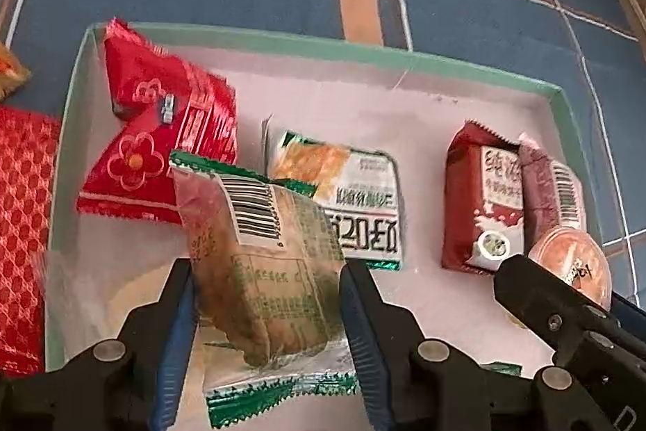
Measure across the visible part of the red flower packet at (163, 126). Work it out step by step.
True span ≈ 6.4 cm
Opposite edges: (150, 221), (173, 54)
Apparent span = √((173 - 150)² + (221 - 54)²) = 169 px
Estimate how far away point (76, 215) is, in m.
0.166
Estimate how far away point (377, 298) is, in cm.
9.4
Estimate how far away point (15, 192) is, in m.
0.159
